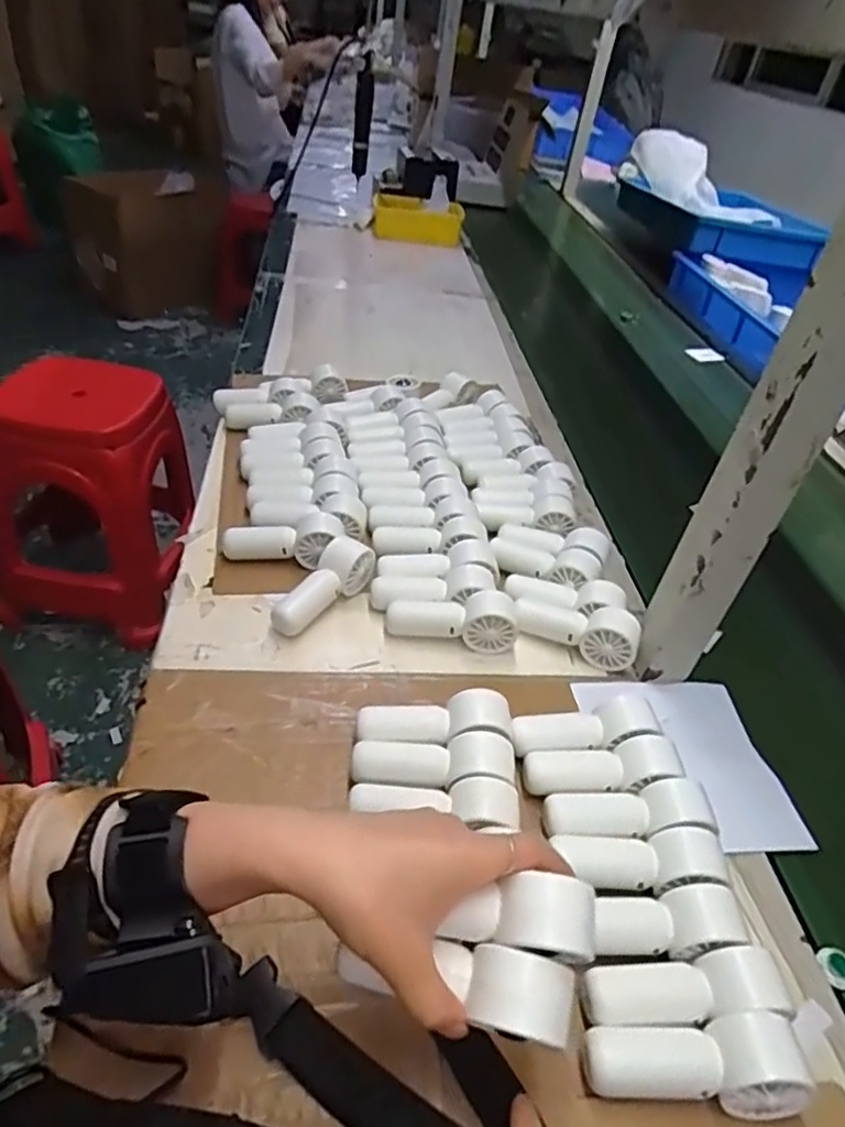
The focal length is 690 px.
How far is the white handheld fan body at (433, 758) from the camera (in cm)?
47.3
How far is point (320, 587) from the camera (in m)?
0.582
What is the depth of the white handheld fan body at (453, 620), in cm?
58.8
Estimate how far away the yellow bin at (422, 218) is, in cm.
158.4
